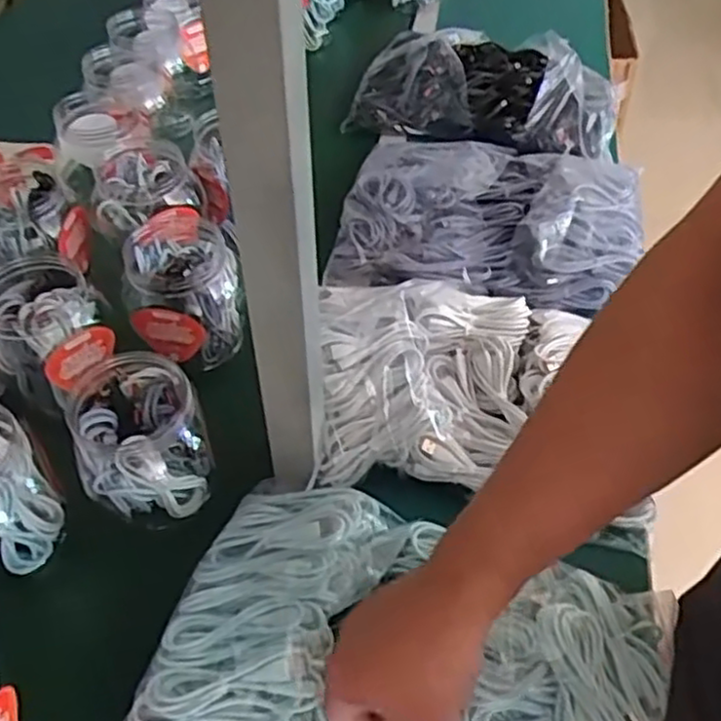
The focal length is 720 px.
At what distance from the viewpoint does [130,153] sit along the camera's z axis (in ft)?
2.610

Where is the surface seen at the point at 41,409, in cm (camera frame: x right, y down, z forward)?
(-31.7, 4.9, 71.6)

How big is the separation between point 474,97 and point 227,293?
52.5cm

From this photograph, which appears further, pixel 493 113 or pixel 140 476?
pixel 493 113

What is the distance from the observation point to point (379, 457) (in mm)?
644

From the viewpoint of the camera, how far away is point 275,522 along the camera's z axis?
0.584 metres

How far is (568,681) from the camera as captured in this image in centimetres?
49.1

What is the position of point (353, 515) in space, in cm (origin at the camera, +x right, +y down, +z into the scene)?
(-0.6, 12.5, 57.9)

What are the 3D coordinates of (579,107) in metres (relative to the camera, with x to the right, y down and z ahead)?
(0.291, -0.336, 0.960)

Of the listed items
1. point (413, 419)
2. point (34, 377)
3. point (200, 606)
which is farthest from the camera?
point (34, 377)

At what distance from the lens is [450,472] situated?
25.32 inches

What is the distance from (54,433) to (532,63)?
2.827ft

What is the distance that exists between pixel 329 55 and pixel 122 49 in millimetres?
417

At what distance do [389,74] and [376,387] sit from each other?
56.0 centimetres

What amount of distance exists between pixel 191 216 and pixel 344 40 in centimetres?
66.0

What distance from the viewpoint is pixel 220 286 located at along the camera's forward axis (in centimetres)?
69.2

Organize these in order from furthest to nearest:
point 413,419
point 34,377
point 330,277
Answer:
point 330,277 > point 34,377 > point 413,419

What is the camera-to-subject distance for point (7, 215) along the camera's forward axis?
2.374 ft

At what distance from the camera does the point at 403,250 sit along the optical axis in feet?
2.697

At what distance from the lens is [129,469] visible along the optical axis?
544 millimetres

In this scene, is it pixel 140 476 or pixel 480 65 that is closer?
pixel 140 476

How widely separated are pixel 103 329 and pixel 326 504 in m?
0.261

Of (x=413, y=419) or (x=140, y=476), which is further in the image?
(x=413, y=419)
